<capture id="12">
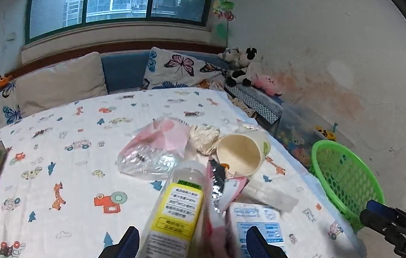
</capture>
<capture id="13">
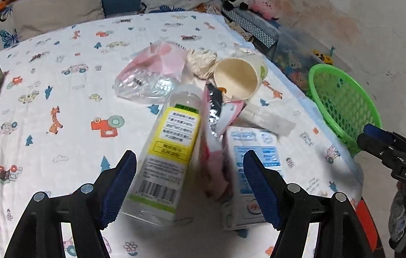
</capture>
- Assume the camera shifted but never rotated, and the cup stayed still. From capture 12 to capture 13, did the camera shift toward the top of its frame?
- No
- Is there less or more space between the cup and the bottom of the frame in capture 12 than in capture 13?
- Less
